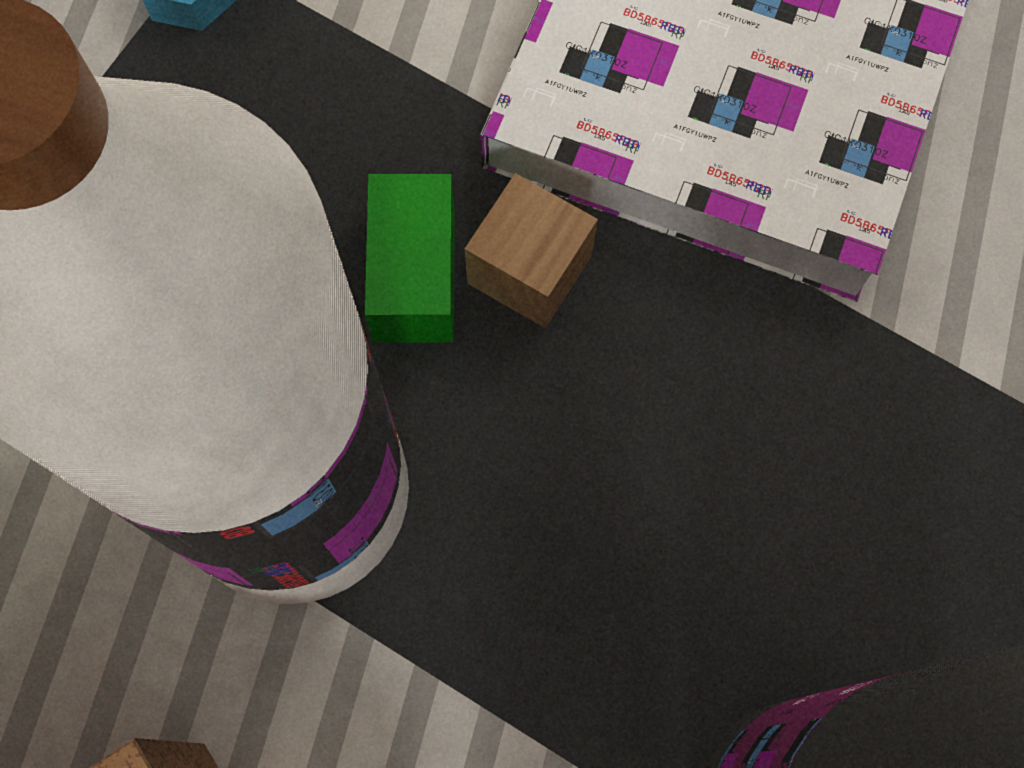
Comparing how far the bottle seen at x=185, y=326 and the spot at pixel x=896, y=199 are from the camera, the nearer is the bottle seen at x=185, y=326.
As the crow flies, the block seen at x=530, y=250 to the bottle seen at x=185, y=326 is 25.5cm.
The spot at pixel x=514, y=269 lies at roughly 48.9cm from the camera.
